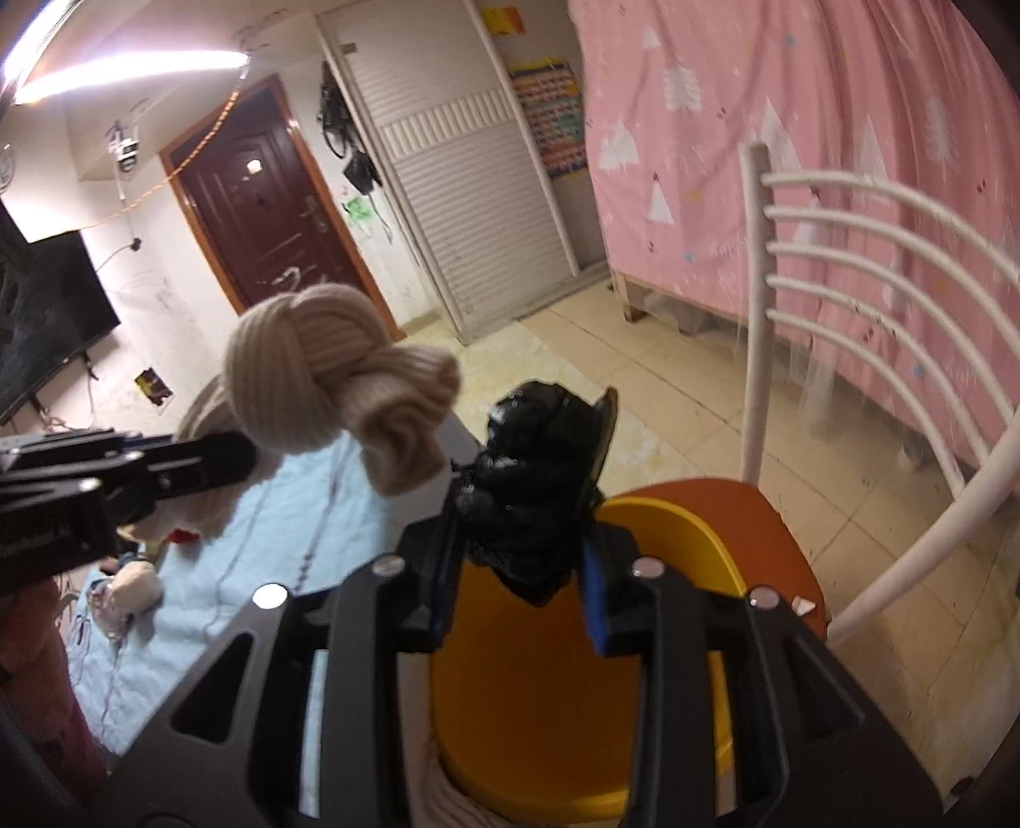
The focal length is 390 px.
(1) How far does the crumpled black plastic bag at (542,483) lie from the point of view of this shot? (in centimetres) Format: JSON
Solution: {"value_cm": 9.0}
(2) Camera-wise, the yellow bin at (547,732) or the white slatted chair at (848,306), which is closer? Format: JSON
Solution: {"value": "white slatted chair"}
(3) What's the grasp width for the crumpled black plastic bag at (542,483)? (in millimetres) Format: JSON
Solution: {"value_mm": 33}
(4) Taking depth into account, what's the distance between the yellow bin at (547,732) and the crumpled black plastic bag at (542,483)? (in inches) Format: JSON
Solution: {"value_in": 14.6}
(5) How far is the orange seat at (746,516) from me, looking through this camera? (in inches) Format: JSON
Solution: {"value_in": 17.2}
